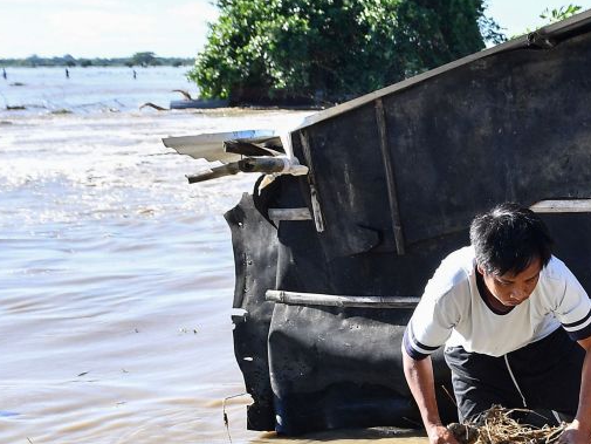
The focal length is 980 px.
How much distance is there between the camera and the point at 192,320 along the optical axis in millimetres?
10606

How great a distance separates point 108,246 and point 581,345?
11.5m

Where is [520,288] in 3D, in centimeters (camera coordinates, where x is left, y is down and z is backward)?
(-86, 26, -372)

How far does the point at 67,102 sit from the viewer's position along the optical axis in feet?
154

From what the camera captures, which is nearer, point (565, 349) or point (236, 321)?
point (565, 349)

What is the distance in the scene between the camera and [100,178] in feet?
67.4

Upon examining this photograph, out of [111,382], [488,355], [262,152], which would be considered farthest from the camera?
[111,382]

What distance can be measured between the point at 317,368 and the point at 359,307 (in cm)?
59

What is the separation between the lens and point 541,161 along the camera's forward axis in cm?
559

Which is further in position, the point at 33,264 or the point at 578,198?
the point at 33,264

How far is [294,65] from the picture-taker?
26.2 meters

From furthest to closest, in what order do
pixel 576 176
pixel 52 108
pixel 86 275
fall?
pixel 52 108, pixel 86 275, pixel 576 176

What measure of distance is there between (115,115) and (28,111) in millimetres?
5764

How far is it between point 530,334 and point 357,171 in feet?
7.47

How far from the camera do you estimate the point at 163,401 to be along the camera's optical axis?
816cm

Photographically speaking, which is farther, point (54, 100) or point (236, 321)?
point (54, 100)

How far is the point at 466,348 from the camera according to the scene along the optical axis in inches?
170

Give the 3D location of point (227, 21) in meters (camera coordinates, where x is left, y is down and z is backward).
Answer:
(1.86, -5.58, -28.24)

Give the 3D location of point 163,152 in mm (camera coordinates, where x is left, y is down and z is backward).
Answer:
(3093, -1619, -23904)

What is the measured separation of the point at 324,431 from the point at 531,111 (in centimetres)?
273

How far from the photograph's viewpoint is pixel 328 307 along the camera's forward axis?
6.62 metres

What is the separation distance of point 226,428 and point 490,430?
3673 millimetres

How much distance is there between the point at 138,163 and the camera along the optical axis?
2235cm
